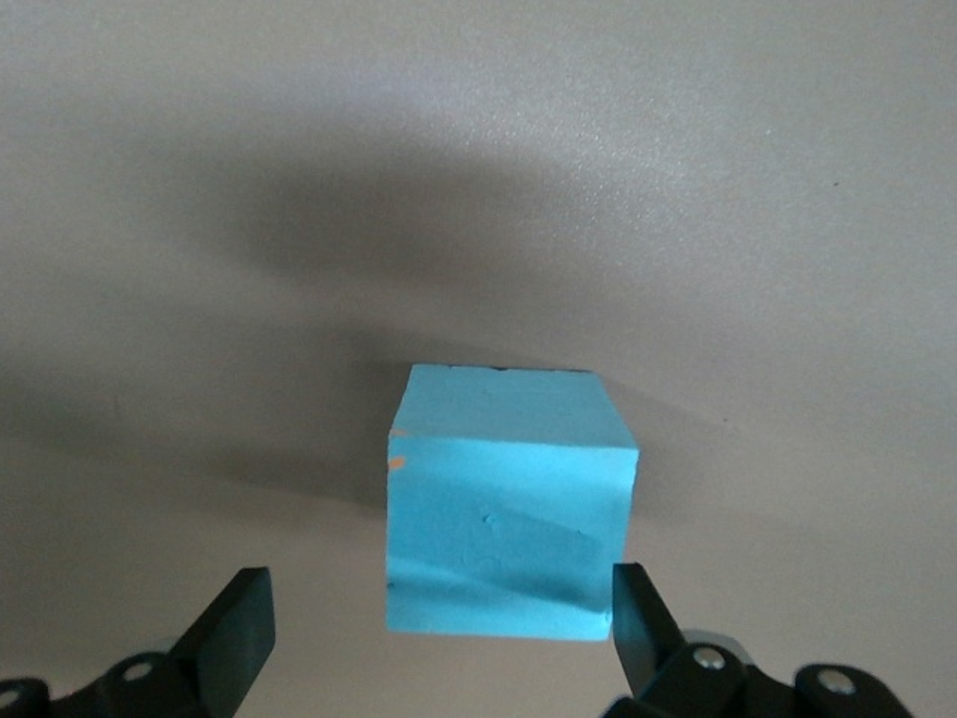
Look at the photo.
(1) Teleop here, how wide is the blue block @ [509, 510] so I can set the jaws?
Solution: Approx. 0.06 m.
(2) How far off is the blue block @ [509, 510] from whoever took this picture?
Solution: Approx. 0.15 m.
